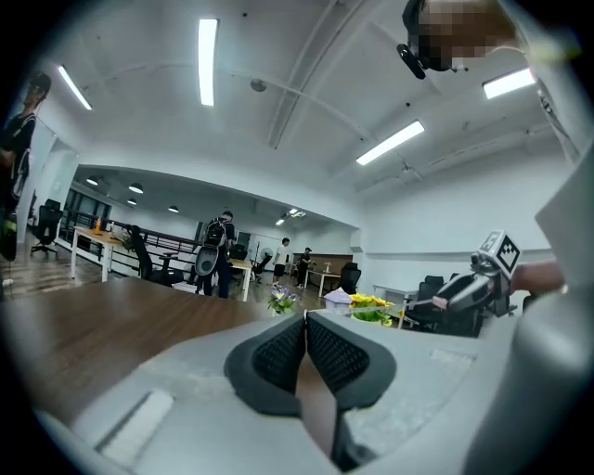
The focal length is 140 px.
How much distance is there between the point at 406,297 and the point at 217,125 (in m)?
5.040

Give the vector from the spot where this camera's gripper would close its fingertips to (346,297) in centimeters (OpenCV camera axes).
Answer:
(12.1, 10.3, 25.4)

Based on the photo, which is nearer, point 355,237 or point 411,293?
point 411,293

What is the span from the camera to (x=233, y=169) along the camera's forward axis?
8.341 feet

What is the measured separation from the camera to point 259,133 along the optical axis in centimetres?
254.2

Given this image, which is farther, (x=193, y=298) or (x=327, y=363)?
(x=193, y=298)

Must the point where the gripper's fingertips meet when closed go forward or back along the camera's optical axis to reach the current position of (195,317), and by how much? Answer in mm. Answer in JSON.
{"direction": "forward", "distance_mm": 258}

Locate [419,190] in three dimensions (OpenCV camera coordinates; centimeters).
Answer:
(250.1, -107.5, 233.1)

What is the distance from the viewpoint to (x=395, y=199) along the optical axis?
284.6cm

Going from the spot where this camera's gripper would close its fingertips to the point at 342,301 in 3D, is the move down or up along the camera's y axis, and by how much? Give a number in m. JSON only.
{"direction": "down", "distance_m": 0.104}

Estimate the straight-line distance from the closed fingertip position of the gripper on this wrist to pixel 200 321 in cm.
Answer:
46.3

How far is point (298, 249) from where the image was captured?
210.20 inches

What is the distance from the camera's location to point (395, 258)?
2.758m

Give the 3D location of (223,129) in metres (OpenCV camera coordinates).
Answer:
(-1.682, -2.451, 2.334)

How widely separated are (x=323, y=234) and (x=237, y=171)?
360.9 centimetres

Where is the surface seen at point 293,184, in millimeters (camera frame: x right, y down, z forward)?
(-149, -1294, 3011)

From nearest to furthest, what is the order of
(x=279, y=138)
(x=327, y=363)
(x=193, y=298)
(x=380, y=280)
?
(x=327, y=363), (x=193, y=298), (x=279, y=138), (x=380, y=280)

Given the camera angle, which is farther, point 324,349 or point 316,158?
point 316,158

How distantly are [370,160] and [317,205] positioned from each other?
4.978ft

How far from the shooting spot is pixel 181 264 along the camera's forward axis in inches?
91.79

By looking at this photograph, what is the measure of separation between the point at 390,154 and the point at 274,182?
8.066 ft

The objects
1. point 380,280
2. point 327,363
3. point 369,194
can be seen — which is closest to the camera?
point 327,363

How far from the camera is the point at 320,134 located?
7.616ft

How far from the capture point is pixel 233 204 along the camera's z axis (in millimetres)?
4490

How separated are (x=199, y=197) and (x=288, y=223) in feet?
10.557

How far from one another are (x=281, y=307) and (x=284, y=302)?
1.8 centimetres

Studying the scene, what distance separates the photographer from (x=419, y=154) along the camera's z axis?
187.4 cm
